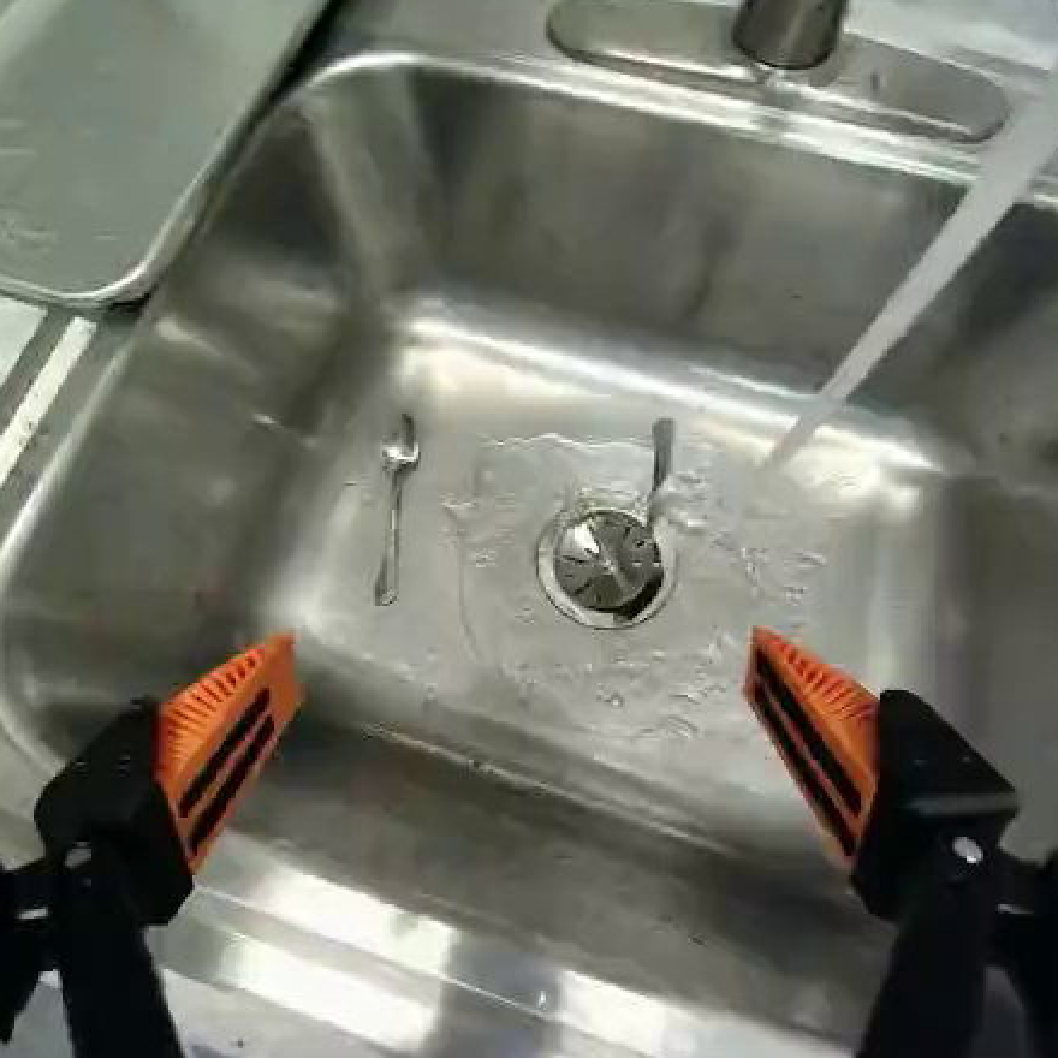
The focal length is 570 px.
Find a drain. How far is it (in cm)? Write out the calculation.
Pixel: (604, 568)
Opposite edges: (539, 565), (672, 565)
Span in pixels = 672 - 539 = 133 px
Physical span ≈ 10.7 cm
Depth = focal length · physical span / span in pixels = 570 · 10.7 / 133 = 45.9 cm
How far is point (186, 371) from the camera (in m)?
0.31
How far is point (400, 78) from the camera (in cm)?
33.9
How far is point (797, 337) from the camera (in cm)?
42.6
